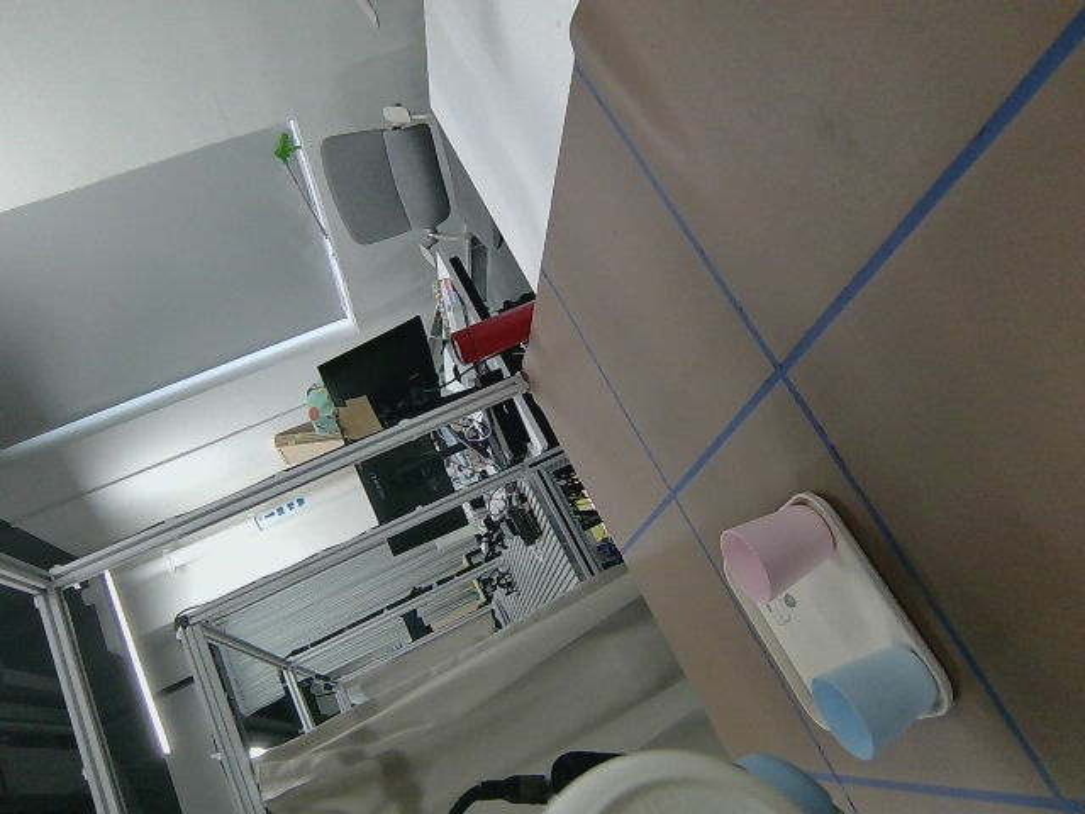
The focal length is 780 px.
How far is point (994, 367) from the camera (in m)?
0.486
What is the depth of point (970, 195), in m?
0.453
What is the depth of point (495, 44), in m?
1.291
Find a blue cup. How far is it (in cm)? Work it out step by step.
Pixel: (872, 696)
Opposite edges: (829, 728), (924, 665)
Span in the image = sqrt((924 - 829)**2 + (728 - 665)**2) = 114 px
True span ~ 10.5 cm
Depth = focal length * true span / span in the image = 780 * 10.5 / 114 = 71.8 cm
